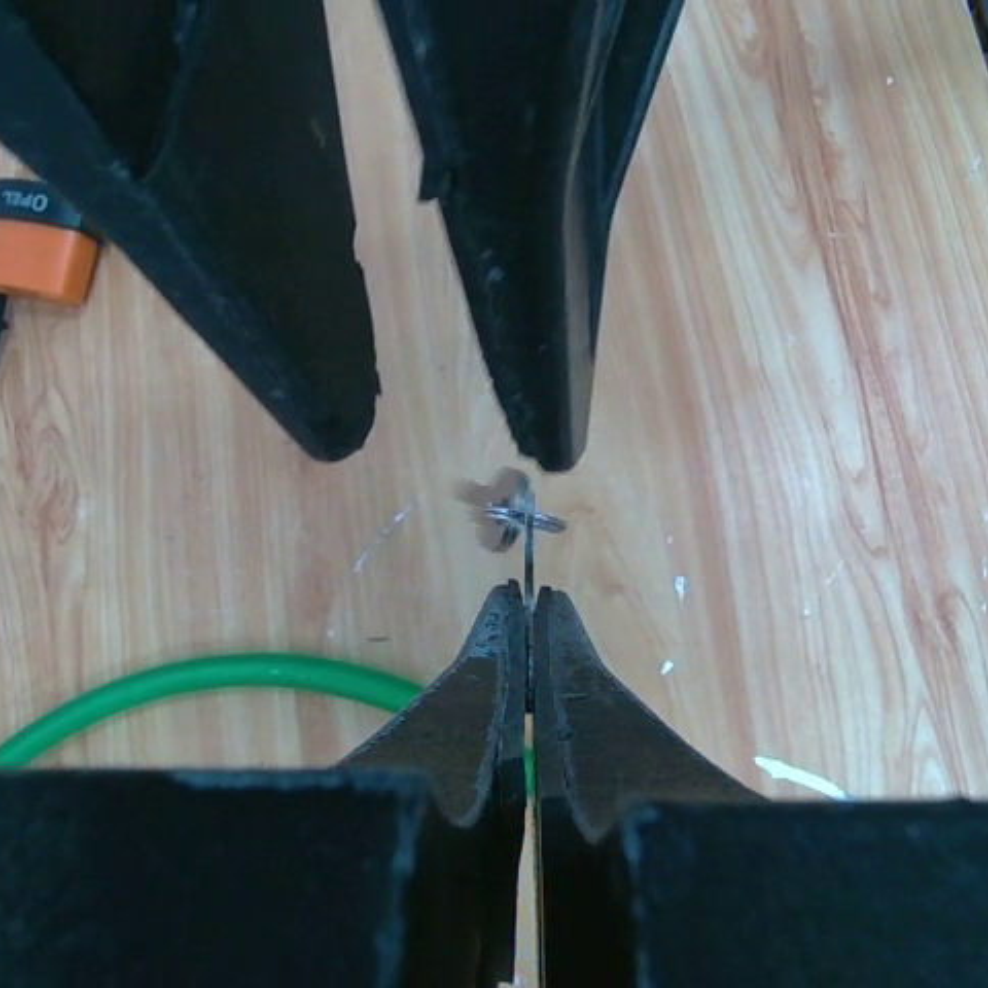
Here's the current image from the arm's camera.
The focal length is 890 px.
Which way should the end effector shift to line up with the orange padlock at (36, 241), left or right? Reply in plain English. The orange padlock at (36, 241) lies to the gripper's left.
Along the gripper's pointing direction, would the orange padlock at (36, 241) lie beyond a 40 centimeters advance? no
